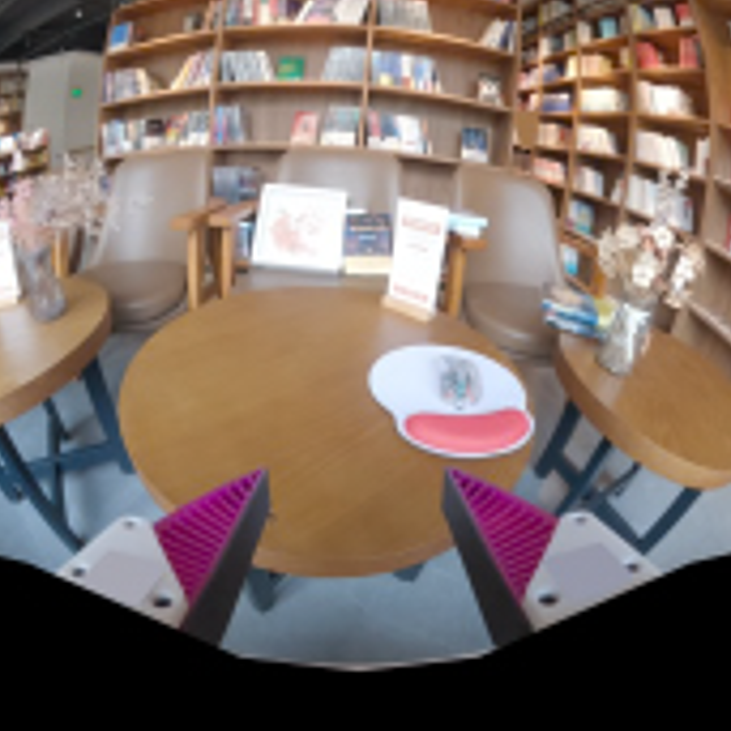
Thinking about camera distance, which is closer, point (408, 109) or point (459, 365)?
point (459, 365)

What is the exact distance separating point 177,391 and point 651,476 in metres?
1.515

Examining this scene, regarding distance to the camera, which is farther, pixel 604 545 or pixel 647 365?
pixel 647 365

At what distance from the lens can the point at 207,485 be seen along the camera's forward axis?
0.353 meters

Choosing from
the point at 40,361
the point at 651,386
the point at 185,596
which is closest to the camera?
the point at 185,596

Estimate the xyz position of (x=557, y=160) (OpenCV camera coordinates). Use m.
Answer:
(2.004, -2.055, 3.044)

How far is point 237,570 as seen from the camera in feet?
0.338

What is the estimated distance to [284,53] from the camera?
167.2 cm

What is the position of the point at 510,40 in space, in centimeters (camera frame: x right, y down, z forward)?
(90.4, -192.4, 145.8)

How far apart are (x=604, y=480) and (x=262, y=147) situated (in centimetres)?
238.1

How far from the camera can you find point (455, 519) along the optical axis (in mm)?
134

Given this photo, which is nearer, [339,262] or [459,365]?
[459,365]

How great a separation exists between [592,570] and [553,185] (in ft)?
13.068

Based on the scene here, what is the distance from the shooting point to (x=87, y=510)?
75.4cm

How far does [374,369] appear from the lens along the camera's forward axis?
0.558m

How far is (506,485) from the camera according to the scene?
1.284ft

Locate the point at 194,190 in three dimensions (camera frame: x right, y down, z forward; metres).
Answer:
(-0.628, -0.629, 1.156)

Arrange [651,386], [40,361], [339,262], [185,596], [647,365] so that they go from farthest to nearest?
[339,262] > [647,365] > [651,386] > [40,361] > [185,596]

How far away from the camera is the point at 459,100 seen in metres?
1.705

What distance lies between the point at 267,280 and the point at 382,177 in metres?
0.563

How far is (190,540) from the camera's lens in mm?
97

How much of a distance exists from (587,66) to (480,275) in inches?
109.30

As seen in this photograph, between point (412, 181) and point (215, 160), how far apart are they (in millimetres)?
1289
